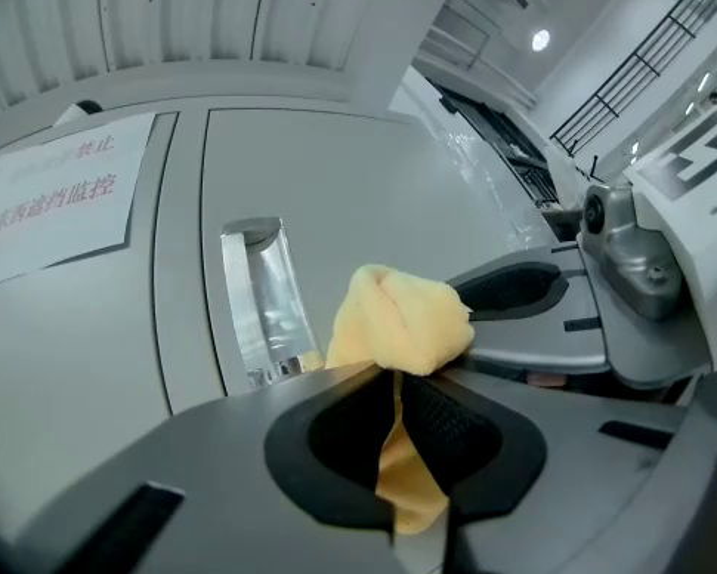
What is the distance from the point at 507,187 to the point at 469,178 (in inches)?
6.67

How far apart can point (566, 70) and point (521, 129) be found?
216.9 centimetres

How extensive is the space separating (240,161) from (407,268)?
16.2 cm

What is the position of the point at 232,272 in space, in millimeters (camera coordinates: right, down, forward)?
(-78, -7, 132)

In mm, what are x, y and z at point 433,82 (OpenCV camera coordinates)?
(1122, -3303, 2555)

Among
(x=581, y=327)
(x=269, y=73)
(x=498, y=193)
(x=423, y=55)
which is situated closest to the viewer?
(x=581, y=327)

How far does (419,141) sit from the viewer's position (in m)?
0.251

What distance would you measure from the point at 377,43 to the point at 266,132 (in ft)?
3.474

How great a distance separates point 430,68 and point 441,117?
2.293m

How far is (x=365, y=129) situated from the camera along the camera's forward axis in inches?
8.78

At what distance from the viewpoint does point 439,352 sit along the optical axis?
0.077 meters

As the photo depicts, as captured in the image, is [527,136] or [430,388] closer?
[430,388]

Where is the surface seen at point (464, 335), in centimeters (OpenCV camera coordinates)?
(3.8, 1.8, 7.5)

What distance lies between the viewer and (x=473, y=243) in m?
0.210

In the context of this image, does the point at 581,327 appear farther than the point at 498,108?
No

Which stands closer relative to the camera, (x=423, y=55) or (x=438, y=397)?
(x=438, y=397)

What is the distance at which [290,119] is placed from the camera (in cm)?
19.2

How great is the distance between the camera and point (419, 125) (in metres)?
0.272

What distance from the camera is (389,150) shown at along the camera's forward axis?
222 millimetres

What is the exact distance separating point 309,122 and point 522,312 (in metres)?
0.253

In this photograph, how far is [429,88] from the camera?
155.6 cm

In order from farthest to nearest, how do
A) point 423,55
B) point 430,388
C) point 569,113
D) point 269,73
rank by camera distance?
1. point 569,113
2. point 423,55
3. point 269,73
4. point 430,388

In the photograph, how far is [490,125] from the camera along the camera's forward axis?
3050 mm
